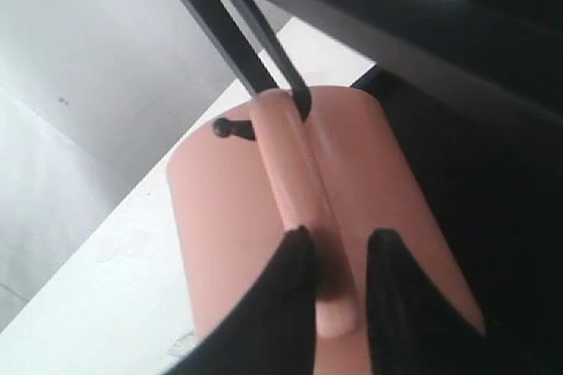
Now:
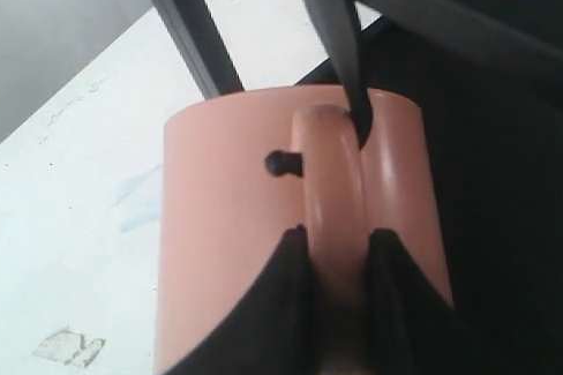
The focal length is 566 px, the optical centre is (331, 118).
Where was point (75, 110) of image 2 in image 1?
hidden
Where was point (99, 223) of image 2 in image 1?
hidden
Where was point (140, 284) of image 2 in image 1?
hidden
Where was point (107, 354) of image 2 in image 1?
hidden
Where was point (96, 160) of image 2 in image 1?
hidden
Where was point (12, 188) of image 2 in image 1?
[152, 213]
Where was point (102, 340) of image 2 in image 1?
hidden
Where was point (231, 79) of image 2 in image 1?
[263, 80]
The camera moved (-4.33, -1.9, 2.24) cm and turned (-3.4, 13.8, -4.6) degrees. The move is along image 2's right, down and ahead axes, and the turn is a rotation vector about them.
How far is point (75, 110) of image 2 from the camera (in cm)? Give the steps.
Same point in image 1: hidden, so can't triangulate
Estimated depth ≈ 57.9 cm
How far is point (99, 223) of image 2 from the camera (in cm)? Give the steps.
Same point in image 1: hidden, so can't triangulate
Estimated depth ≈ 47.4 cm
